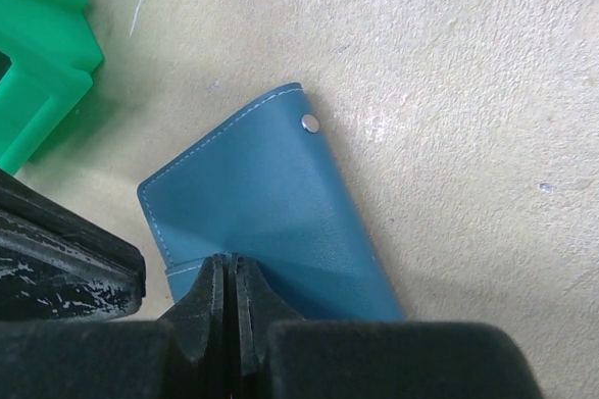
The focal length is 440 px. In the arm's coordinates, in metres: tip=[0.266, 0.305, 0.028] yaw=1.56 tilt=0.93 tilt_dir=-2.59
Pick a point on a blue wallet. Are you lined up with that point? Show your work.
Blue wallet: pixel (247, 198)
Where the gripper would land if it went straight down: (244, 249)
Gap right in the picture ≈ 0.002 m
Gap up in the picture ≈ 0.018 m
Picture right, in the arm's axes = (cos(yaw), sin(yaw)) = (cos(1.56), sin(1.56)) = (0.011, 1.000)
Picture up, in the arm's axes = (-sin(yaw), cos(yaw)) = (-1.000, 0.011)
Move = gap right × picture right + gap up × picture up = 0.002 × (0.011, 1.000) + 0.018 × (-1.000, 0.011) = (-0.018, 0.002) m
Target = tip + move = (0.266, 0.305) + (-0.018, 0.002) = (0.248, 0.307) m
Distance to move = √((-0.018)² + 0.002²) = 0.018 m
Lined up (within 0.02 m)? 0.018 < 0.02, so yes
